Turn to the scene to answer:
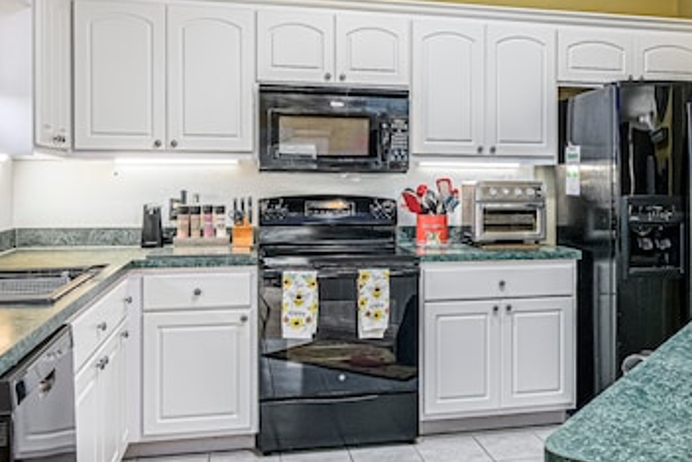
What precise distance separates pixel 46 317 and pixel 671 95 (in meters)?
2.70

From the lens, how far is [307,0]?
369 cm

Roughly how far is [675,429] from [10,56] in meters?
2.87

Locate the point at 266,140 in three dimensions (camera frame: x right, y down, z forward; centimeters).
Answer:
(-37, -44, 367)

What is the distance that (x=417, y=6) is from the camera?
374cm

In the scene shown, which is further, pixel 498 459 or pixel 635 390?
pixel 498 459

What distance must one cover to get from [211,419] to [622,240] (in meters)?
2.01

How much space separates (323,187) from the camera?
4.02 m

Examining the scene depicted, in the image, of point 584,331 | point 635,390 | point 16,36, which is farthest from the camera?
point 584,331

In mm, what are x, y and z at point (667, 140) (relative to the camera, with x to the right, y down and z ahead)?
(1499, -419, 3310)

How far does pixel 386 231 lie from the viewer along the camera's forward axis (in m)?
3.96

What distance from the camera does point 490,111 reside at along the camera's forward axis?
3836mm

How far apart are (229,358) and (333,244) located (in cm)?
73

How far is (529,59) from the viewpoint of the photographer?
12.6ft

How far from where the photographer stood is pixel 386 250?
3.61 metres

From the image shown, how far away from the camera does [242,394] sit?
136 inches

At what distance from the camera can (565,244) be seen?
3.99 m

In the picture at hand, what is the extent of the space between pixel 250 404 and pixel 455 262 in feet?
3.62

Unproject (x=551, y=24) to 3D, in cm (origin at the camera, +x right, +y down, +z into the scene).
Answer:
(109, -110, 383)

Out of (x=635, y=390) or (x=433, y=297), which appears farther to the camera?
(x=433, y=297)

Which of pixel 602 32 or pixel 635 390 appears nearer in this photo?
pixel 635 390

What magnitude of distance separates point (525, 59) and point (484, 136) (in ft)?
1.53

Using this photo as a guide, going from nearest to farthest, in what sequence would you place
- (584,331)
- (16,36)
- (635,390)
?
1. (635,390)
2. (16,36)
3. (584,331)
